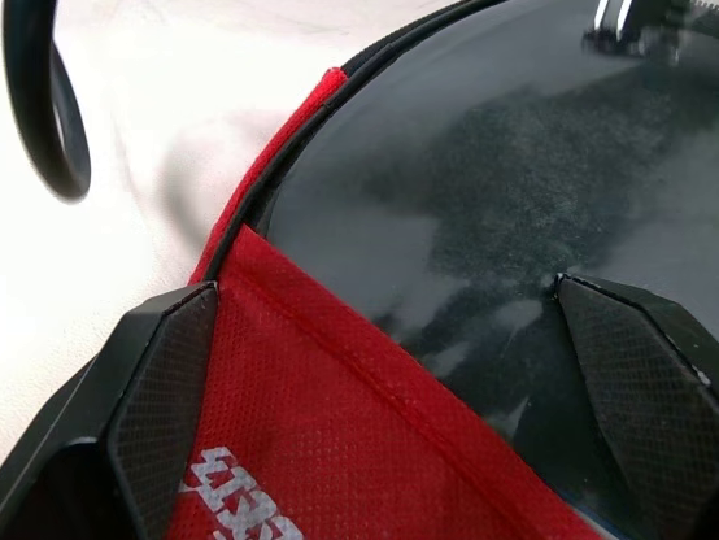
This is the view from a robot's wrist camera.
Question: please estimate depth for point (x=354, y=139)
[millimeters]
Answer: Its depth is about 114 millimeters.

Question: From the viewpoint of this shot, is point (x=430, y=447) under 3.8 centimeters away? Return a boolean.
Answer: false

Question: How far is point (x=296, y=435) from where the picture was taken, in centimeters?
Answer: Roughly 8.7 centimeters.

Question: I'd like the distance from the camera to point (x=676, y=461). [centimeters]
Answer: 6.8 centimeters from the camera.

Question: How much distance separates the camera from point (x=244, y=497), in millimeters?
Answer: Looks like 81 millimeters.

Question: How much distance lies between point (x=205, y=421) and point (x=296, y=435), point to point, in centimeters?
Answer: ~1.6 centimeters

